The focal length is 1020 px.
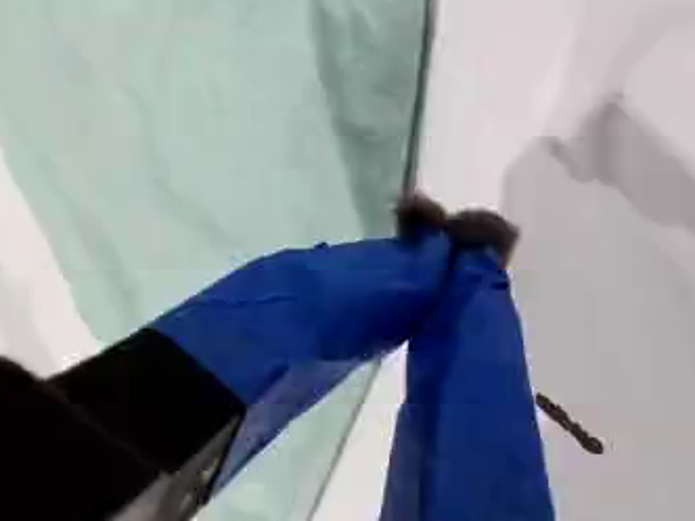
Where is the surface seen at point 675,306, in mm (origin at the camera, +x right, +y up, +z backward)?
(56, -8, -171)

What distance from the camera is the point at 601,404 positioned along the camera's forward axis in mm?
186

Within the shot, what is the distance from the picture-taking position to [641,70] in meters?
0.172

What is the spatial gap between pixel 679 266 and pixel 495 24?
0.063 metres

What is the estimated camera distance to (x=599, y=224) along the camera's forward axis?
183mm

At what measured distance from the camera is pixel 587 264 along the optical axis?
0.612 ft

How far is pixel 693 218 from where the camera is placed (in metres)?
0.166

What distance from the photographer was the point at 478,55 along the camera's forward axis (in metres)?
0.206

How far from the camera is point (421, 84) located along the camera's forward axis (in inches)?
8.77

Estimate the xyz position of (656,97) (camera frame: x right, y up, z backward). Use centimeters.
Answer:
(5.1, 2.7, -17.0)

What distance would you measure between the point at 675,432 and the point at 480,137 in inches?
2.82

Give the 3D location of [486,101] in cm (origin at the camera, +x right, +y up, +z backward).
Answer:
(2.8, 3.2, -20.6)

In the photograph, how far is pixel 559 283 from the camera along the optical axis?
19.3 cm

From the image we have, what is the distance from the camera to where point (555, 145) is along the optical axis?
19.1 cm
